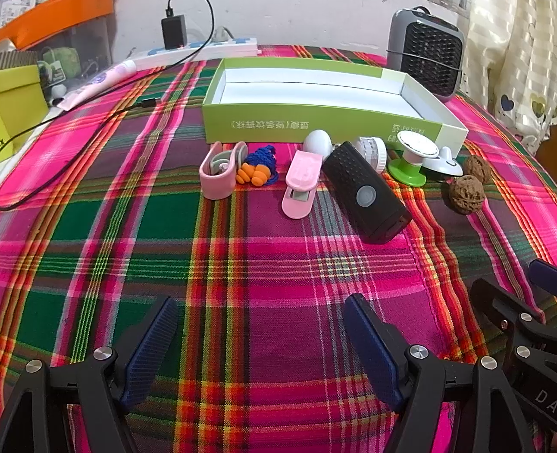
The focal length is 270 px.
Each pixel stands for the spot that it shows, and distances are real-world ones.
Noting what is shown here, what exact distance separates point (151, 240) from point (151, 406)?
9.2cm

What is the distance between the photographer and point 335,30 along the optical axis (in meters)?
0.505

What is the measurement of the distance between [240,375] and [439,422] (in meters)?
0.100

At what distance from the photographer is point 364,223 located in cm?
14.4

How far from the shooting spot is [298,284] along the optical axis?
0.423 feet

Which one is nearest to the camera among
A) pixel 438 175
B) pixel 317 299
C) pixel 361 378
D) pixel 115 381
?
pixel 115 381

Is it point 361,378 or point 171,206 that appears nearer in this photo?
point 361,378

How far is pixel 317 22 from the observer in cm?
48.8

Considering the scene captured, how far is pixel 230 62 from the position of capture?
271 mm

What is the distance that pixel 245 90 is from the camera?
275 mm

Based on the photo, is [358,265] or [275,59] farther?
[275,59]

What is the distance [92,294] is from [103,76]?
0.377m

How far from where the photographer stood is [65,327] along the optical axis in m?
0.100

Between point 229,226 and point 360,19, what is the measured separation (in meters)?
0.645

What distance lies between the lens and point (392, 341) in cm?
7.9

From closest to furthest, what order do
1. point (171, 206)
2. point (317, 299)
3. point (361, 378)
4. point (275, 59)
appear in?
point (361, 378), point (317, 299), point (171, 206), point (275, 59)

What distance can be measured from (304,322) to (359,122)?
15.6cm

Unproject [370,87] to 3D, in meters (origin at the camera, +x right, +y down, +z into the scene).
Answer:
(0.120, -0.177, 0.293)

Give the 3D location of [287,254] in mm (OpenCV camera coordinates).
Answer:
(5, 15, 140)

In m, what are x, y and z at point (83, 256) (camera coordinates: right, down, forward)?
(-0.119, 0.018, 0.130)

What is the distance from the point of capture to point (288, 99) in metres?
0.262

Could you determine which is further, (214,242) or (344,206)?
(344,206)

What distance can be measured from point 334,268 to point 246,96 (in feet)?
0.715
